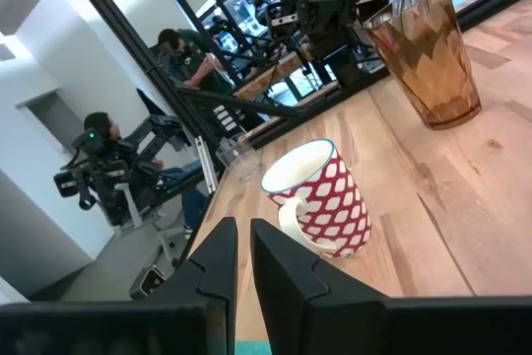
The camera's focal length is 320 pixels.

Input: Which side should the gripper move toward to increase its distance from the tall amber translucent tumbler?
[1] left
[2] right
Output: 1
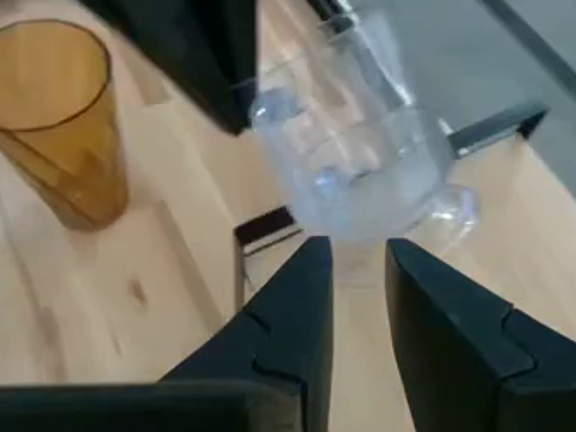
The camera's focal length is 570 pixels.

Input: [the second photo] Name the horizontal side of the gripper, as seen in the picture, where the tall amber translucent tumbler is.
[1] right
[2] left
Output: 2
